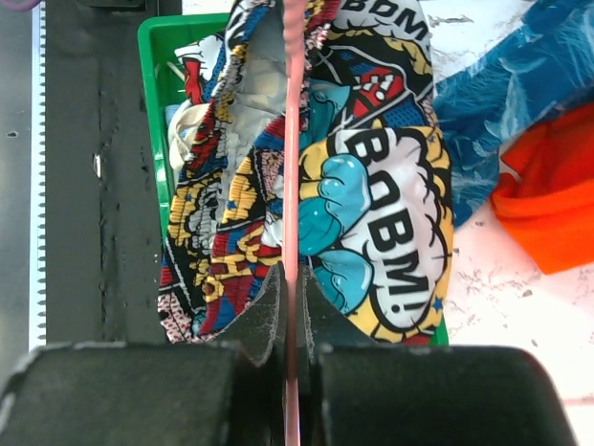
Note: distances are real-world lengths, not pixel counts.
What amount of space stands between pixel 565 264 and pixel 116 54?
20.32 inches

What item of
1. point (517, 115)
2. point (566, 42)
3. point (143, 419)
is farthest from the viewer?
point (517, 115)

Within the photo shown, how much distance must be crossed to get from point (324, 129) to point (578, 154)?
9.36 inches

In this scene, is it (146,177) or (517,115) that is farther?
(146,177)

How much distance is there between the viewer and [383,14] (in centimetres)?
32.3

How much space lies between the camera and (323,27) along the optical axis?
0.247m

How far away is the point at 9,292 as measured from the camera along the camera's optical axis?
0.364m

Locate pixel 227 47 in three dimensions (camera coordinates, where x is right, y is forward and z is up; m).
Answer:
(-0.056, 0.300, 0.142)

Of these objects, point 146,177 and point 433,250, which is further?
point 146,177

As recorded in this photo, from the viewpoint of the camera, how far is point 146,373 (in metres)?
0.033

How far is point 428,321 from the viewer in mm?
324

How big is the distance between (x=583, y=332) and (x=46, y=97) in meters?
0.665

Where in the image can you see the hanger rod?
[291, 136]

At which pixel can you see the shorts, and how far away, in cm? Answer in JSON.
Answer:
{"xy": [377, 184], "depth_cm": 30.2}

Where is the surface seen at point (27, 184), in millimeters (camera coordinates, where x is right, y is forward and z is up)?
(-277, 380, 40)

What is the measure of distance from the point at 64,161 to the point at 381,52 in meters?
0.330

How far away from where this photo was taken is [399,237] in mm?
308

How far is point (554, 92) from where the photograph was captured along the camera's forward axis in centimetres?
26.0

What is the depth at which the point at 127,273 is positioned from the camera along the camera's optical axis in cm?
38.0
